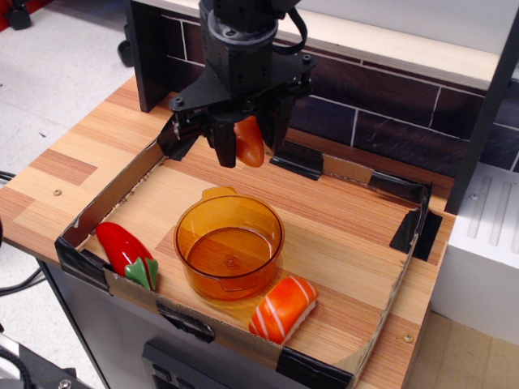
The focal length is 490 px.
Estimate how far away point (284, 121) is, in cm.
34.7
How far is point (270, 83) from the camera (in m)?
0.319
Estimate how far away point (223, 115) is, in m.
0.327
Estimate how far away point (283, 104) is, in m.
0.333
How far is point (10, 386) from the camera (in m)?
0.258
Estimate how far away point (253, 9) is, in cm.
26.0
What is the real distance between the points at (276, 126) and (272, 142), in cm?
1.9
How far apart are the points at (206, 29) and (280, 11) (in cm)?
5.8
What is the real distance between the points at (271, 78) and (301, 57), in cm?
2.9
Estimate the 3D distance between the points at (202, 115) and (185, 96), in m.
0.020
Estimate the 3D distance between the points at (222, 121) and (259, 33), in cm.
6.5
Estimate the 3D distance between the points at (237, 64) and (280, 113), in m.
0.059
